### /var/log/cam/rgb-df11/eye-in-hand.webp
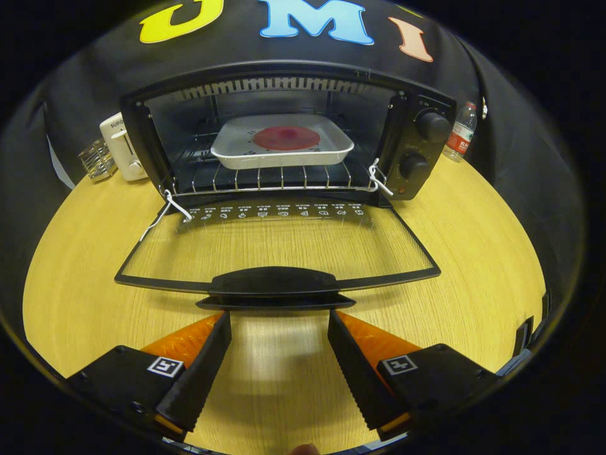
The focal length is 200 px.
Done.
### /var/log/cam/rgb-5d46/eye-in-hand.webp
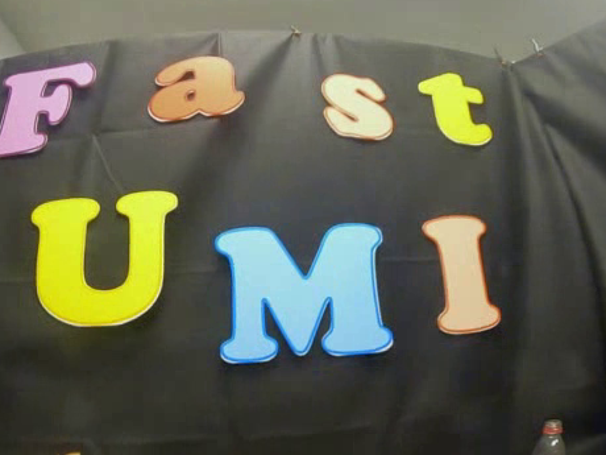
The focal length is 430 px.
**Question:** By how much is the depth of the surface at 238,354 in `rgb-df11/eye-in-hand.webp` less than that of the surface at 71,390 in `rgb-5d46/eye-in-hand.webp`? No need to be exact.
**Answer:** 52 cm.

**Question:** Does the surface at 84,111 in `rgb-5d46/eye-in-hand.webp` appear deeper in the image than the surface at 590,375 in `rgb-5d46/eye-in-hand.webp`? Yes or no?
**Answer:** Yes.

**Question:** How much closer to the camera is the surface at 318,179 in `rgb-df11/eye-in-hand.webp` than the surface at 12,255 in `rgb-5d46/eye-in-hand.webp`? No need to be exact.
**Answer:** 53 cm.

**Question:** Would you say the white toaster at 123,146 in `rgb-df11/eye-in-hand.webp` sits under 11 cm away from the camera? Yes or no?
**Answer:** No.

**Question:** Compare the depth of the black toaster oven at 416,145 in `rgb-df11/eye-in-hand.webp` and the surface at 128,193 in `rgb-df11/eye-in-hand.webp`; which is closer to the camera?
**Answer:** The black toaster oven at 416,145 in `rgb-df11/eye-in-hand.webp`.

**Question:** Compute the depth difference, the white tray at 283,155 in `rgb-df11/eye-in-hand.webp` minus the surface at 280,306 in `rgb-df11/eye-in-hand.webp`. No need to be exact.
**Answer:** Around 5 cm.

